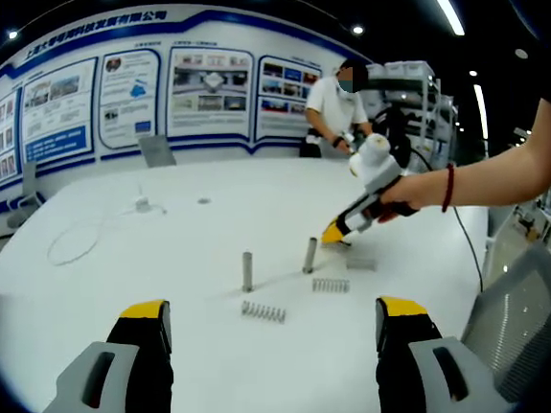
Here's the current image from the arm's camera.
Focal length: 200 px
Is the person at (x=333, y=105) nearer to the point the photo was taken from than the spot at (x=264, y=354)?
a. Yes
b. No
b

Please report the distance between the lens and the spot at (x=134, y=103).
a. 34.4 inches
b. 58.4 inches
b

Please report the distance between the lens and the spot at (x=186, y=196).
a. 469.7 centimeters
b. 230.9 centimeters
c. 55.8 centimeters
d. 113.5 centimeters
c

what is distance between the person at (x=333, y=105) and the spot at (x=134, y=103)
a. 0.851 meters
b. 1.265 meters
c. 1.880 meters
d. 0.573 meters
c

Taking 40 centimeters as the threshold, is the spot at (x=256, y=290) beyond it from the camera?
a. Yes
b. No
b

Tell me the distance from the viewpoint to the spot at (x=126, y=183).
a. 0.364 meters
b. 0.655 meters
b

